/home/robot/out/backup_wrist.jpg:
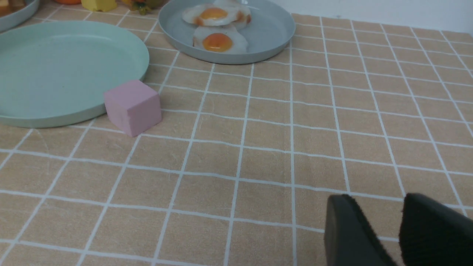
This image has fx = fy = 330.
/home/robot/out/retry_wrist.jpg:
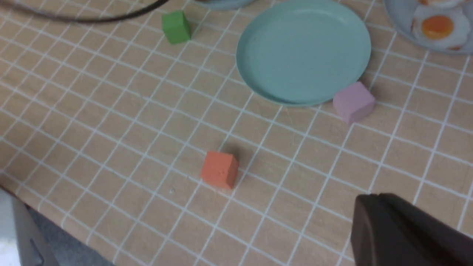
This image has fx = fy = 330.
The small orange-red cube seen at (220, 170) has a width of 4.5 centimetres.
